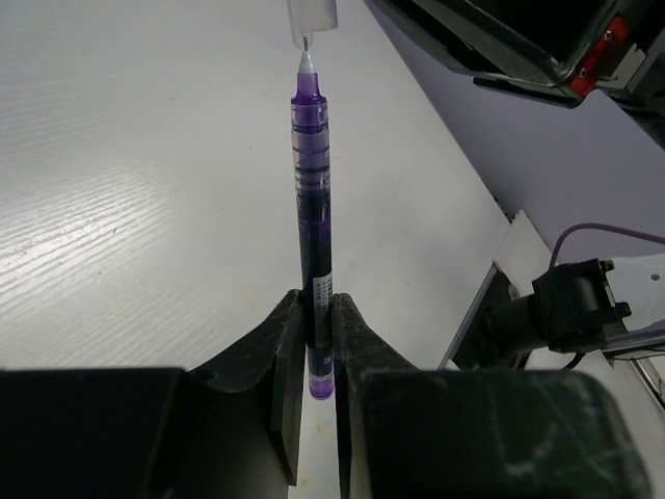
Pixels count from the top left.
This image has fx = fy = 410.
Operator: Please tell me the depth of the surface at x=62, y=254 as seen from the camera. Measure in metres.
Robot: 0.240 metres.
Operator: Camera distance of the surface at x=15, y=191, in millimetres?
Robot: 236 millimetres.
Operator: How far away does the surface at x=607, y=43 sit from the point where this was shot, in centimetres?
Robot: 10.3 centimetres.
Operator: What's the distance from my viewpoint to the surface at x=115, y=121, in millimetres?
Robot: 292 millimetres.
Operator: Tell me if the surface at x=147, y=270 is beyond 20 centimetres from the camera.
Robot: Yes.
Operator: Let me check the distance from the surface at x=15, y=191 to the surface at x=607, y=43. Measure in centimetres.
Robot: 29.1 centimetres.
